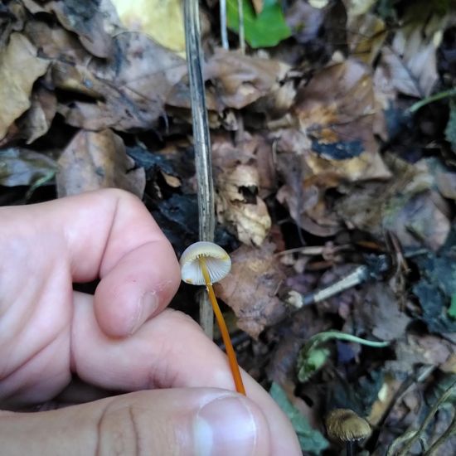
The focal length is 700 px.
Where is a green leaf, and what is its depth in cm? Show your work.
Location: (321, 354)
Edges: (298, 362), (386, 342)
Size in pixels = sqrt((386 - 298)**2 + (362 - 342)**2) = 90 px
True size ~ 2.8 cm
Distance from the camera = focal length * true size / size in pixels = 700 * 2.8 / 90 = 21.8 cm
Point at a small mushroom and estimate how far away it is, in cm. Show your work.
Location: (210, 273)
Edges: (198, 243), (243, 394)
Size in pixels = sqrt((243 - 198)**2 + (394 - 243)**2) = 158 px
True size ~ 4.2 cm
Distance from the camera = focal length * true size / size in pixels = 700 * 4.2 / 158 = 18.6 cm
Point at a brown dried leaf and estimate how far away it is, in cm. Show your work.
Location: (128, 86)
Edges: (71, 124), (172, 53)
Size in pixels = sqrt((172 - 71)**2 + (124 - 53)**2) = 123 px
True size ~ 4.0 cm
Distance from the camera = focal length * true size / size in pixels = 700 * 4.0 / 123 = 22.8 cm
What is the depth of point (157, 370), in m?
0.177
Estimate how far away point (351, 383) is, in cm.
21.2
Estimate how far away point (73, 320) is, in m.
0.181
